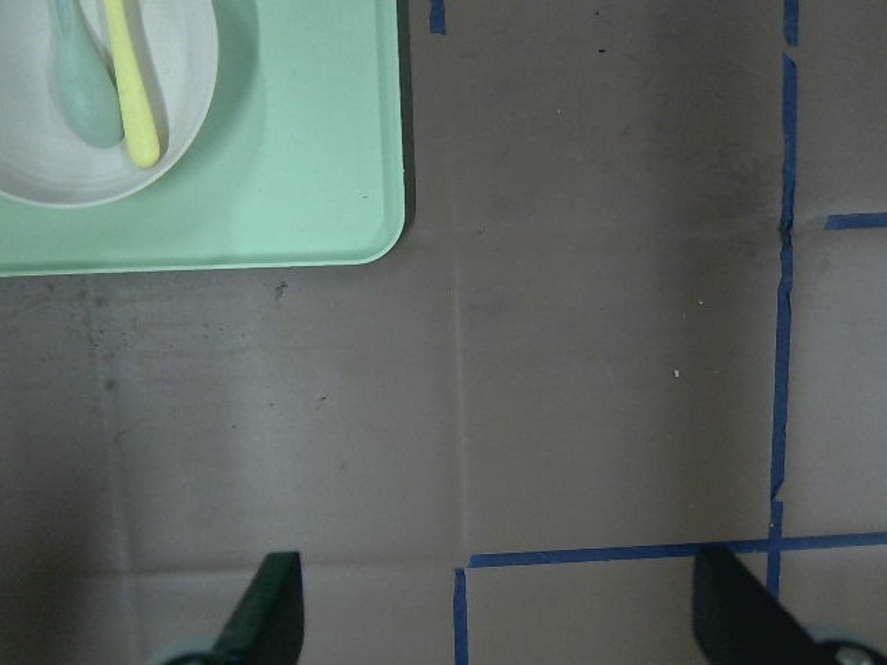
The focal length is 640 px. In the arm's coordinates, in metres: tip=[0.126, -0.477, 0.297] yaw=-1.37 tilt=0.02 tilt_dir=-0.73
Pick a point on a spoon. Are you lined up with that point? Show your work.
Spoon: pixel (88, 93)
Going straight down, the gripper lands at: (459, 379)
Offset right in the image ≈ -0.242 m
Offset up in the image ≈ 0.196 m
Image right, in the arm's axes = (cos(yaw), sin(yaw)) = (cos(-1.37), sin(-1.37)) = (0.199, -0.980)
Image up, in the arm's axes = (-sin(yaw), cos(yaw)) = (0.980, 0.199)
Move = offset right * image right + offset up * image up = -0.242 * (0.199, -0.980) + 0.196 * (0.980, 0.199) = (0.144, 0.276) m
New position = tip + move = (0.126, -0.477) + (0.144, 0.276) = (0.270, -0.201) m
Distance to move = sqrt(0.144^2 + 0.276^2) = 0.311 m
Lined up (within 0.02 m)? 0.311 >= 0.02, so no
